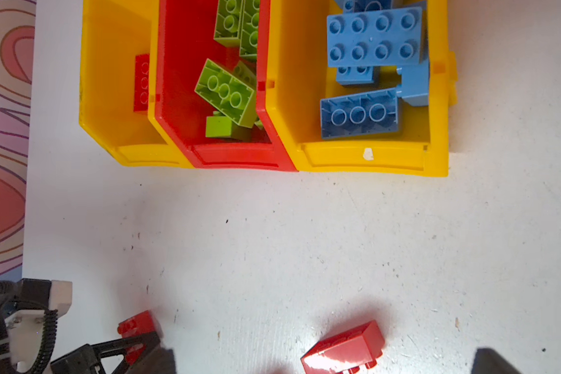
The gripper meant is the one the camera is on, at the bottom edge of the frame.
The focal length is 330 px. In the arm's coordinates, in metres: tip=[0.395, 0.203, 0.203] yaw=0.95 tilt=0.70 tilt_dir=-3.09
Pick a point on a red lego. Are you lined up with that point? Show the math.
Red lego: at (349, 350)
Going straight down, the gripper lands at: (426, 260)
Gap right in the picture ~ -0.054 m
Gap up in the picture ~ -0.065 m
Picture right, in the arm's axes = (cos(yaw), sin(yaw)) = (cos(0.95), sin(0.95)) = (0.582, 0.813)
Picture up, in the arm's axes = (-sin(yaw), cos(yaw)) = (-0.813, 0.582)
Move = gap right * picture right + gap up * picture up = -0.054 * (0.582, 0.813) + (-0.065) * (-0.813, 0.582) = (0.021, -0.082) m
Target = tip + move = (0.395, 0.203) + (0.021, -0.082) = (0.416, 0.121) m
Length of the move = sqrt(0.021**2 + (-0.082)**2) = 0.085 m
Lined up (within 0.02 m)? 0.085 >= 0.02, so no
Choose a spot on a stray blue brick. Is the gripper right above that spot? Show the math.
Stray blue brick: at (359, 114)
Going straight down, the gripper lands at: (426, 260)
Gap right in the picture ~ -0.047 m
Gap up in the picture ~ 0.110 m
Picture right, in the arm's axes = (cos(yaw), sin(yaw)) = (cos(0.95), sin(0.95)) = (0.582, 0.813)
Picture up, in the arm's axes = (-sin(yaw), cos(yaw)) = (-0.813, 0.582)
Move = gap right * picture right + gap up * picture up = -0.047 * (0.582, 0.813) + 0.110 * (-0.813, 0.582) = (-0.117, 0.026) m
Target = tip + move = (0.395, 0.203) + (-0.117, 0.026) = (0.278, 0.229) m
Length of the move = sqrt((-0.117)**2 + 0.026**2) = 0.120 m
Lined up (within 0.02 m)? 0.120 >= 0.02, so no
